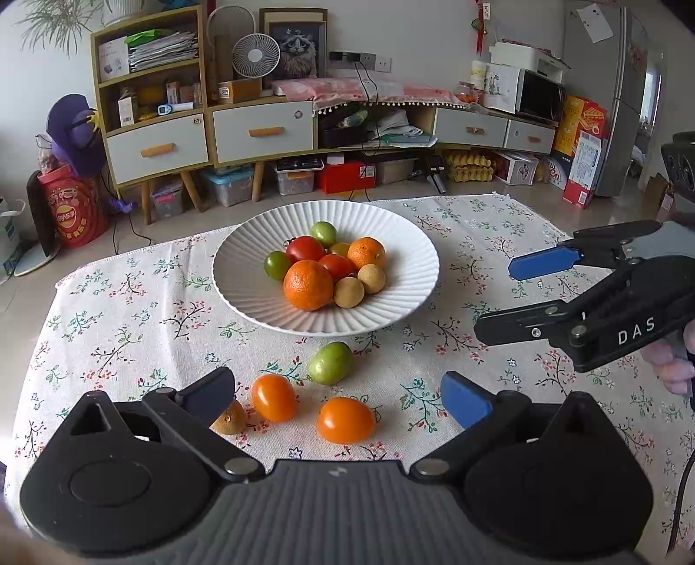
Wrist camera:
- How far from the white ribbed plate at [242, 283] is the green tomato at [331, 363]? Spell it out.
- one hundred twelve millimetres
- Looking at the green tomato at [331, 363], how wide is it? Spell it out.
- thirty-five millimetres
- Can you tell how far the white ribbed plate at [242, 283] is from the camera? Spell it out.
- two hundred seventy-seven millimetres
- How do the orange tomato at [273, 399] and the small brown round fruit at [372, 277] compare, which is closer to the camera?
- the orange tomato
